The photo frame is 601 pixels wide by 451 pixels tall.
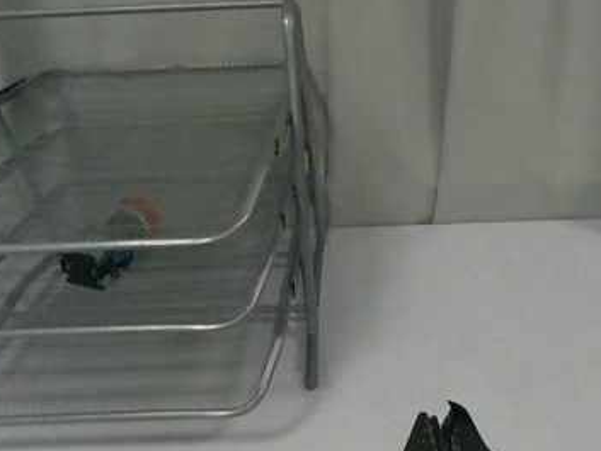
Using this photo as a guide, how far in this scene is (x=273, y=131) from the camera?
1.576ft

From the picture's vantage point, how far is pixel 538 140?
683 mm

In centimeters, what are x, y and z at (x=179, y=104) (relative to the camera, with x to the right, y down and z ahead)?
(-11.5, -11.5, 67.2)

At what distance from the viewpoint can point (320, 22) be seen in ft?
2.075

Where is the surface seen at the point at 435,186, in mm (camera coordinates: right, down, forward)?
(143, -41, 715)

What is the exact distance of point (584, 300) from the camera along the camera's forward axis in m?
0.596

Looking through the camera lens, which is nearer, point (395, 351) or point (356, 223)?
point (395, 351)

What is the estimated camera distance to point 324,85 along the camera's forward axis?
66.0 centimetres

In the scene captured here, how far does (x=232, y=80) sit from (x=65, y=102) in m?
0.166

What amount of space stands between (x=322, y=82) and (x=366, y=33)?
62mm

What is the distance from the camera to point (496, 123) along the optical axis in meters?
0.674

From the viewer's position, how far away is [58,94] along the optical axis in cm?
67.9

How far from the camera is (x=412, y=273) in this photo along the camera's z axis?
2.151 ft

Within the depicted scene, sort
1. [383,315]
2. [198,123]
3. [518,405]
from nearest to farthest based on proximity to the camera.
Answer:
[518,405] < [383,315] < [198,123]

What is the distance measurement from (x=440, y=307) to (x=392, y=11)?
27.2 cm

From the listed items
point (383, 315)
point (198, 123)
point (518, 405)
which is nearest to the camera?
point (518, 405)

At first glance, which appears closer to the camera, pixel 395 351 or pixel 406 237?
pixel 395 351

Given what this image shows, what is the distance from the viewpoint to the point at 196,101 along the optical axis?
0.669 meters

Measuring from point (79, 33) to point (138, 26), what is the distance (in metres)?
0.057

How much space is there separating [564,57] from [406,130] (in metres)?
0.166

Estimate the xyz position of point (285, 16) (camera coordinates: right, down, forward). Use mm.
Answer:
(-10, -154, 514)

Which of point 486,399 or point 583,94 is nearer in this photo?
point 486,399

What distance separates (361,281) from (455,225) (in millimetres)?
152
